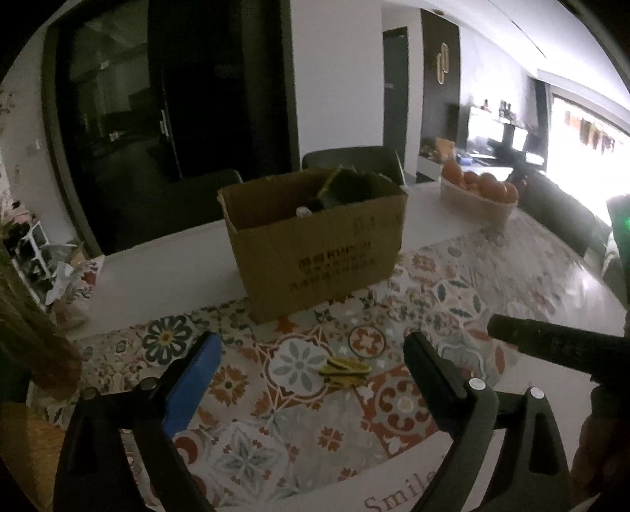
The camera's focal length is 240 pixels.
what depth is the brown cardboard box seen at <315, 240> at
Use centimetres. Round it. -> Roughly 28 centimetres.
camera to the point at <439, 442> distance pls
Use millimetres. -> The camera is 188 millimetres from the point at <439, 442>.
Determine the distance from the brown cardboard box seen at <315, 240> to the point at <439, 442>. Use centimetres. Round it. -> Best guess: 28 centimetres.
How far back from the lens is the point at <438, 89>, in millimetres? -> That's 1962 millimetres.
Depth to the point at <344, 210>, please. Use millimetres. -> 271 millimetres or so.
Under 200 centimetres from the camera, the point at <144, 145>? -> Yes.
